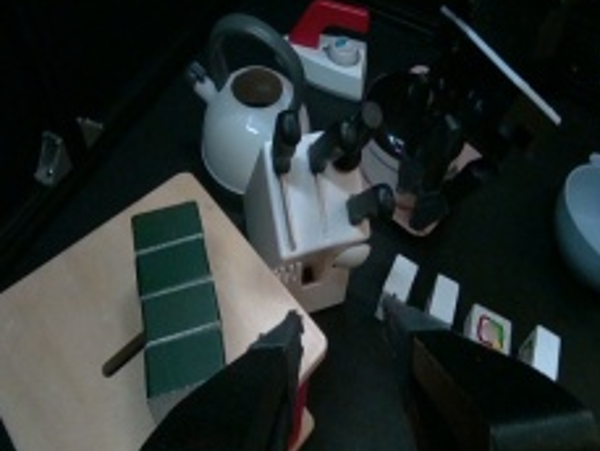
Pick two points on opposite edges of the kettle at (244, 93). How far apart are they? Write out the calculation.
Real size ≈ 12.2 cm
Opposite edges: (202, 134), (292, 47)
Apparent size = √((292 - 202)² + (134 - 47)²) = 125 px
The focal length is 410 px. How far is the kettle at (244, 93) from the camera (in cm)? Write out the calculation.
Depth = focal length · real size / apparent size = 410 · 12.2 / 125 = 40.0 cm
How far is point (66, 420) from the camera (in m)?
0.21
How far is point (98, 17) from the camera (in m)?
0.41
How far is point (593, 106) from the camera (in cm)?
62.1
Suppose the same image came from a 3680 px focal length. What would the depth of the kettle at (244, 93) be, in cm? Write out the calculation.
Depth = focal length · real size / apparent size = 3680 · 12.2 / 125 = 359.2 cm
